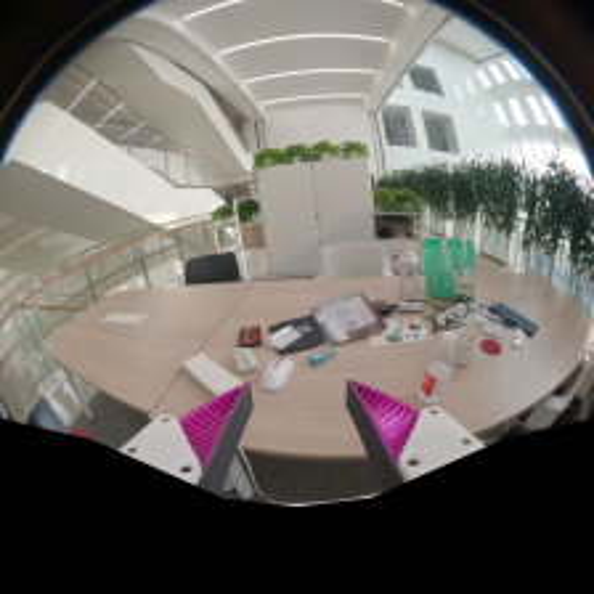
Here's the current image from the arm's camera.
- How far off is the spot at pixel (369, 271) from whoever took this picture in mm?
- 1304mm
- What distance is the spot at pixel (131, 324) from the camera at in mm?
- 970mm
- Determine whether the spot at pixel (367, 377) is located at a distance greater than 1200mm from the camera. True or false?
- False
